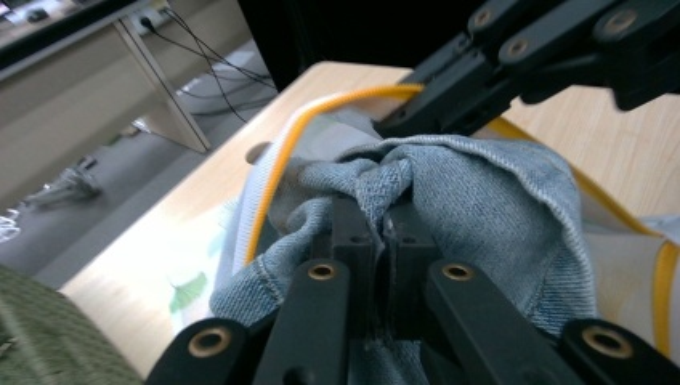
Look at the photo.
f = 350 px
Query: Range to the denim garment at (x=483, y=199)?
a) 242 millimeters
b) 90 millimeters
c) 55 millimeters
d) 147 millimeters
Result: b
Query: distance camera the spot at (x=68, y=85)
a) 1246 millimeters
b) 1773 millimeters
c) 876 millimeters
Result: a
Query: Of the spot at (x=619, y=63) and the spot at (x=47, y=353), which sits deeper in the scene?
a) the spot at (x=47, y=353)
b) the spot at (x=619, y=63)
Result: a
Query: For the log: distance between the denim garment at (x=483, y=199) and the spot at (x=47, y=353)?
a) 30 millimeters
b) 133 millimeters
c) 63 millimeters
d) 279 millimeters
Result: d
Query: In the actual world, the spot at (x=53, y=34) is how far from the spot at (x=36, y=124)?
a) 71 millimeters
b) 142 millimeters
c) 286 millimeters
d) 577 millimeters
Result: d
